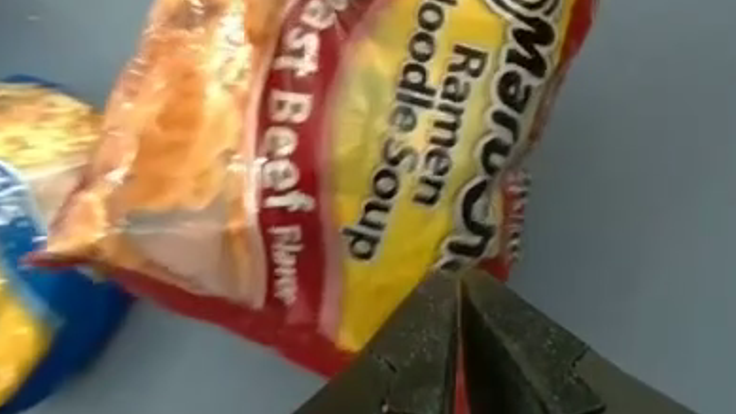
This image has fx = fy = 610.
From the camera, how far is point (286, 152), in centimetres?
Roughly 11.7cm from the viewpoint.

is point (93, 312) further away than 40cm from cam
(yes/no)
no

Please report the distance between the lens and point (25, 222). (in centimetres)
It's about 20.8cm away.

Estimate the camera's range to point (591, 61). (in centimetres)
It's 21.8cm away.

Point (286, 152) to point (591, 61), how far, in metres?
Estimated: 0.146m.

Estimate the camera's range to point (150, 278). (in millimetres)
It's about 120mm away.

